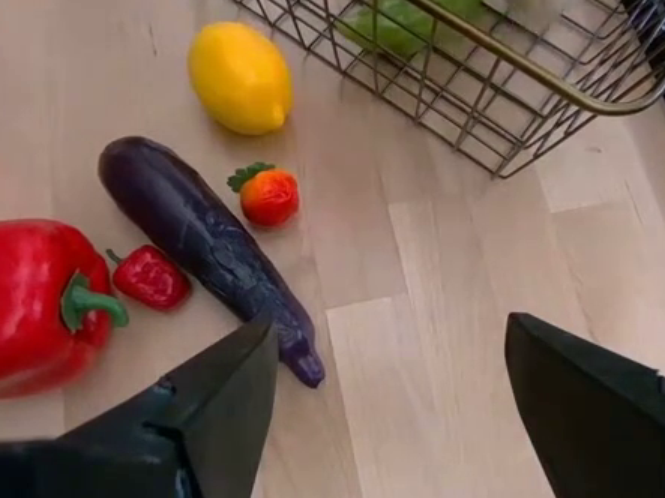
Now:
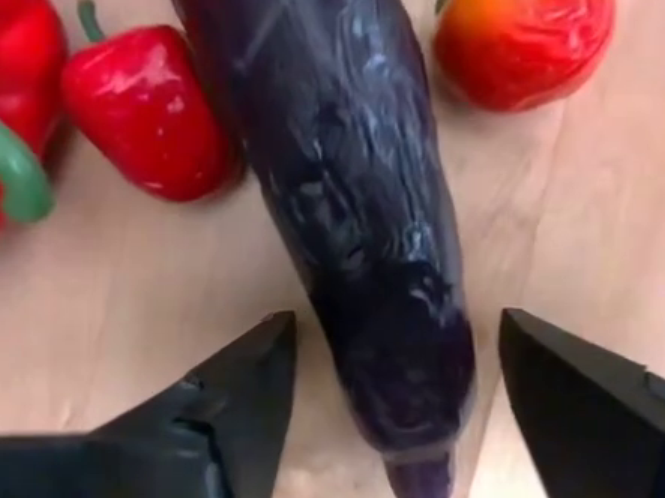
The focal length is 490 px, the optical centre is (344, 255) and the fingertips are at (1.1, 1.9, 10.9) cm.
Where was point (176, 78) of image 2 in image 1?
[156, 261]
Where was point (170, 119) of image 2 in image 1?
[158, 276]
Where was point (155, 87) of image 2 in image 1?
[150, 266]
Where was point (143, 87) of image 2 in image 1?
[145, 268]
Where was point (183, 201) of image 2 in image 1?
[171, 308]
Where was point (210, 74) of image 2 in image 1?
[169, 252]
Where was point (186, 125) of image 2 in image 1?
[165, 276]
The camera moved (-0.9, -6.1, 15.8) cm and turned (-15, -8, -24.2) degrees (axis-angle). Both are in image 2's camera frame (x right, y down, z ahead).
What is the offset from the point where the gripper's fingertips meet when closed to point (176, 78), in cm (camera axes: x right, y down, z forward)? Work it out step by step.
Match in image 1: (156, 261)
Lens distortion: small
Corrected for the turn = (156, 261) rotated by (15, 8, 24.2) degrees = (263, 71)
Parallax in x = 263 - 176 = 87 px
Pixels from centre = 263 - 344 = -81 px
Depth = (focal length * move right - pixels from centre * move ahead) / parallax = (490 * (-0.9) - (-81) * 15.8) / 87 = (-441 - (-1279.8)) / 87 = 838.8 / 87 = 9.6 cm
Right of the camera = (x - centre x) * depth / focal length = (176 - 344) * 9.6 / 490 = -3.3 cm
Down from the camera = (y - centre y) * depth / focal length = (78 - 255) * 9.6 / 490 = -3.5 cm
From the fingertips = (right, down, depth) - fingertips = (-3.3, -3.5, 9.6) - (1.1, 1.9, 10.9) = (-4.4, -5.4, -1.3) cm
Would the fingertips close on that exact spot? no
